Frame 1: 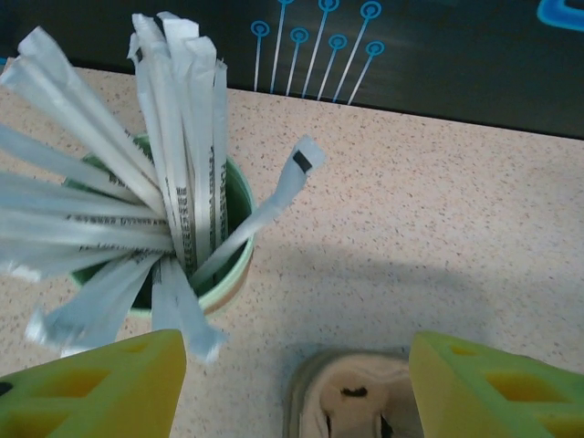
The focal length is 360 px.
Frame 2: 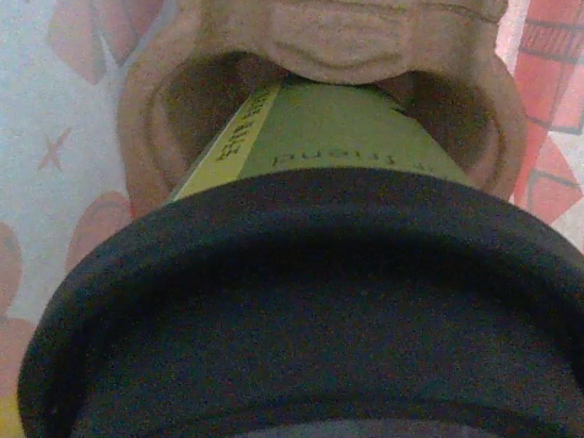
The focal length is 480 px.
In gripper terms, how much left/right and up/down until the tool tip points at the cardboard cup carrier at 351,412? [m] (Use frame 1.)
right 0.041, down 0.172
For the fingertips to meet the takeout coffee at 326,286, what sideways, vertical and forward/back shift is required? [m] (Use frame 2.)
left 0.001, up 0.041, back 0.022
